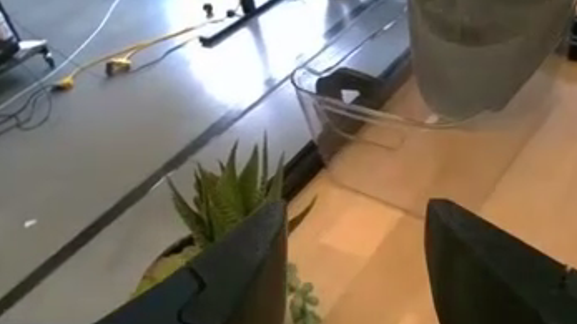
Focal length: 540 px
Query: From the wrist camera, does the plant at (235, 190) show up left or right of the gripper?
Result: left
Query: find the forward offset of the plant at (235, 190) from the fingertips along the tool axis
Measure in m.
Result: about 0.211m
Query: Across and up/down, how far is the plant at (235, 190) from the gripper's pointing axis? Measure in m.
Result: left 0.052m; down 0.094m
